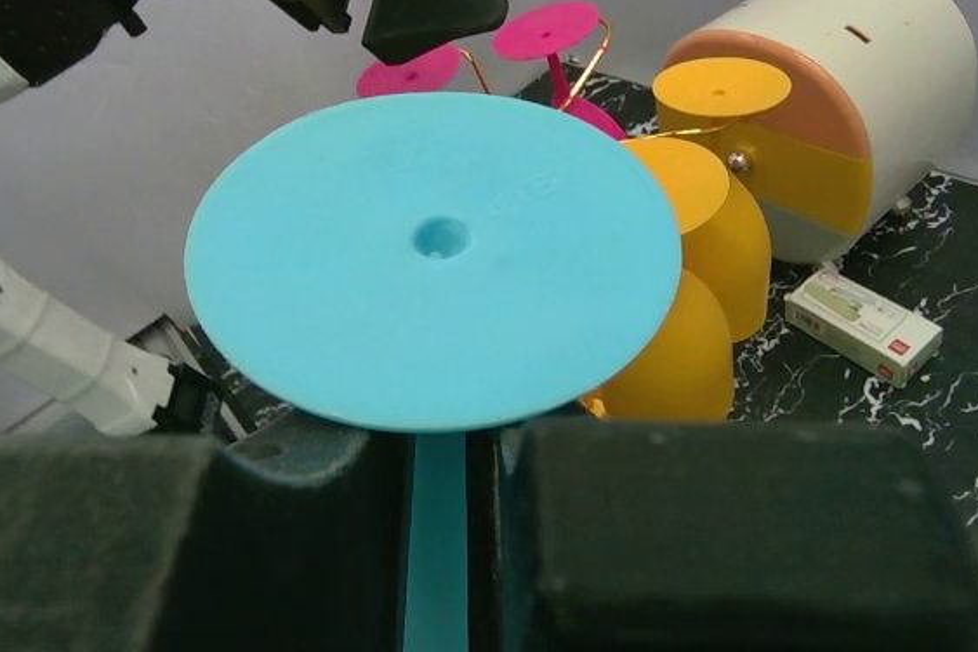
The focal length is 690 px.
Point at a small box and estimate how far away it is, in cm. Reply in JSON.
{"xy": [867, 322], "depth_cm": 58.2}
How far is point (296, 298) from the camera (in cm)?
9.3
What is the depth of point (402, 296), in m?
0.095
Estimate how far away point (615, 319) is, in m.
0.092
